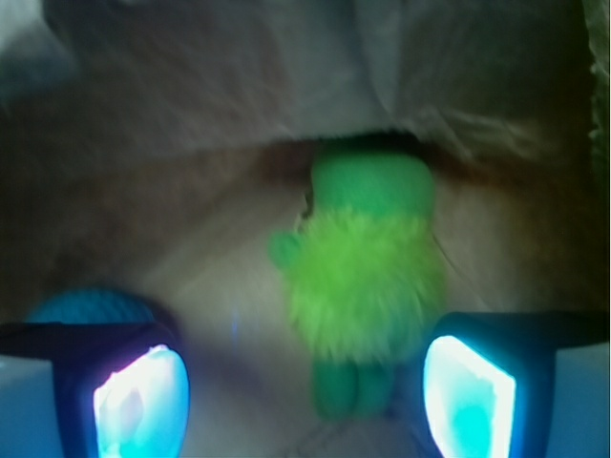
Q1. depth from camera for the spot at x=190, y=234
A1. roughly 11.3 centimeters

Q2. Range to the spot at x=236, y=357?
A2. roughly 10.2 centimeters

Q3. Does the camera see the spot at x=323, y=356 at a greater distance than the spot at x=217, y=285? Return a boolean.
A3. false

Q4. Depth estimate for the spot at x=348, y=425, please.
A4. roughly 9.5 centimeters

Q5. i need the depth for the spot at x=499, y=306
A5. roughly 10.3 centimeters

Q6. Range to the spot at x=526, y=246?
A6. roughly 10.2 centimeters

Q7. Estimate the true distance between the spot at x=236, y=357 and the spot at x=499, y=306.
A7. roughly 9.0 centimeters

